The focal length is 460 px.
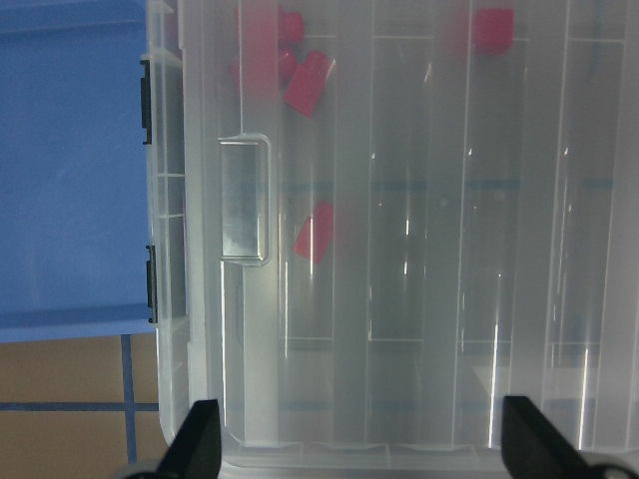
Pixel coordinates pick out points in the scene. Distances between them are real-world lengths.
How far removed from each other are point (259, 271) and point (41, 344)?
0.372 metres

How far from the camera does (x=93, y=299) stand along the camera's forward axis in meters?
0.479

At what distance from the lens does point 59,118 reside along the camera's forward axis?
1.505ft

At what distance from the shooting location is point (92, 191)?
467mm

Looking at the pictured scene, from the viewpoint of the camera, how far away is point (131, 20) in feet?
1.460

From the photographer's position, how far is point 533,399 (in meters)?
0.245

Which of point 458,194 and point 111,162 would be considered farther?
point 111,162

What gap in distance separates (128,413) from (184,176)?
36.3cm

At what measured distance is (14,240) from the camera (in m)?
0.472

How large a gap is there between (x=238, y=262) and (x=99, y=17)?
1.149 ft

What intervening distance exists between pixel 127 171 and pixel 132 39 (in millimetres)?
128

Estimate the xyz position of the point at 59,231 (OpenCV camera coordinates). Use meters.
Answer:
(-0.270, -0.008, 0.471)

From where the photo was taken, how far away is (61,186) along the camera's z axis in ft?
1.529

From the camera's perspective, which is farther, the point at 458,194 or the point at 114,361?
the point at 114,361

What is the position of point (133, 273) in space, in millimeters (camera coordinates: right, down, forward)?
(-196, 36, 475)

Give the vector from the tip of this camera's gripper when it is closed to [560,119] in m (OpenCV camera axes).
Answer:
(0.106, -0.118, 0.068)

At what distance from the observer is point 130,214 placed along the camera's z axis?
0.469 m

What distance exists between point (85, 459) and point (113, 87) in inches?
15.62

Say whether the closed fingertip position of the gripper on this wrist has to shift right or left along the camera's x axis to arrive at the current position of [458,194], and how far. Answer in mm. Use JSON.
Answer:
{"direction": "right", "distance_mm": 56}

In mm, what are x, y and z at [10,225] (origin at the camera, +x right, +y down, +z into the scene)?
(-320, -14, 470)

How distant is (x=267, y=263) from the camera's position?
240 millimetres

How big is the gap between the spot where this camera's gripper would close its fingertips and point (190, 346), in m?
0.114

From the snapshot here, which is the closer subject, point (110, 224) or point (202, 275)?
point (202, 275)

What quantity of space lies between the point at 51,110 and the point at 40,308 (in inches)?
8.03

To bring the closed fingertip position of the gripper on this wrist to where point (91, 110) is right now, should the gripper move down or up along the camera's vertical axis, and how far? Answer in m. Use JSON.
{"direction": "up", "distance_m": 0.186}
